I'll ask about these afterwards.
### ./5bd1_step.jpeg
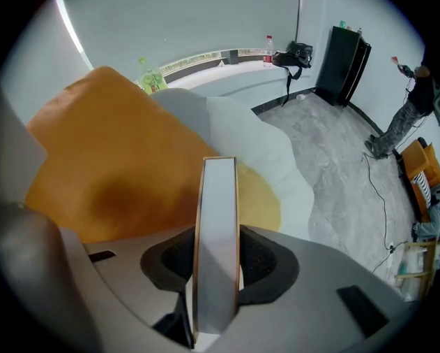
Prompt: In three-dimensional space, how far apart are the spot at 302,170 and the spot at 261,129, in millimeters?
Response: ~402 millimeters

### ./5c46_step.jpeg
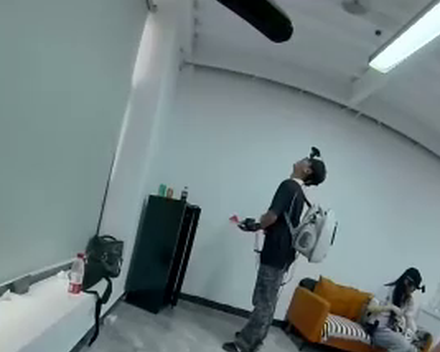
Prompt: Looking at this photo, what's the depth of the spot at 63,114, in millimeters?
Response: ~949 millimeters

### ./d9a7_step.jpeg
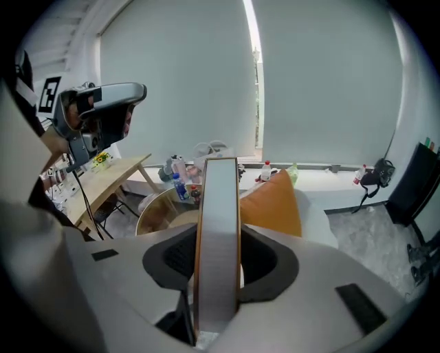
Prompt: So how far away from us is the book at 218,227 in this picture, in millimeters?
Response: ~89 millimeters

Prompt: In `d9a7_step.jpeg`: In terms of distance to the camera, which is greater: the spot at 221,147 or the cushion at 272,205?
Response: the spot at 221,147

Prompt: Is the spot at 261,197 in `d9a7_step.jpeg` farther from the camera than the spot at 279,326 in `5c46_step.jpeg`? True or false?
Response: false

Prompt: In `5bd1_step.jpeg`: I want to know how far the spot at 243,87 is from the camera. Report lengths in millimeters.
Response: ~509 millimeters

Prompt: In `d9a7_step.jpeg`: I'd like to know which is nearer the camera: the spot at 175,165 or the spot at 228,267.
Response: the spot at 228,267

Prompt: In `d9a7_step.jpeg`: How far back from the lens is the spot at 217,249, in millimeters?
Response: ~81 millimeters

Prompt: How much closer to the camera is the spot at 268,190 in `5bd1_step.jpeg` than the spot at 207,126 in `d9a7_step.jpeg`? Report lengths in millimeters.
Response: 461 millimeters

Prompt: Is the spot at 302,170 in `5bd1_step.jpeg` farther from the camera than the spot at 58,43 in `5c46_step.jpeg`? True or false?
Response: false

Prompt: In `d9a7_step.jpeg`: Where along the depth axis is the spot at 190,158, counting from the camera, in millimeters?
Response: ~1019 millimeters

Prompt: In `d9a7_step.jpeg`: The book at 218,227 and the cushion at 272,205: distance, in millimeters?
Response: ~356 millimeters

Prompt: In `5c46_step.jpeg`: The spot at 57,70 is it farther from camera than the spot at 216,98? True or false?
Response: false

